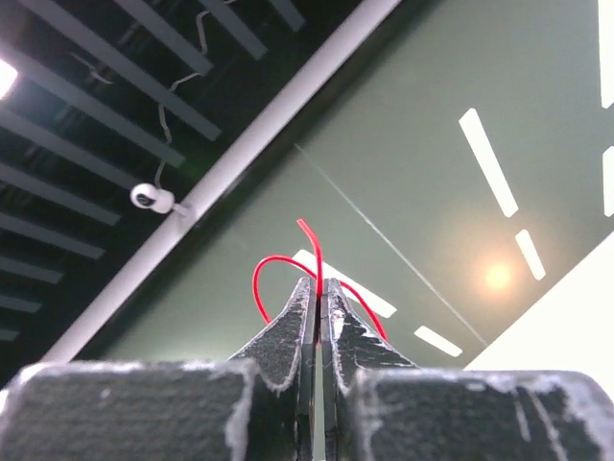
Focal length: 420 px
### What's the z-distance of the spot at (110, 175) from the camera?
~126.4 cm

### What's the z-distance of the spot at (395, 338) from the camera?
~108.9 cm

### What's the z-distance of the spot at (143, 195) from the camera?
~124.0 cm

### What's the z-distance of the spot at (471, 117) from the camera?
~112.3 cm

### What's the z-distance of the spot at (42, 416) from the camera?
~3.2 cm

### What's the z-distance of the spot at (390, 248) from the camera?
~113.5 cm

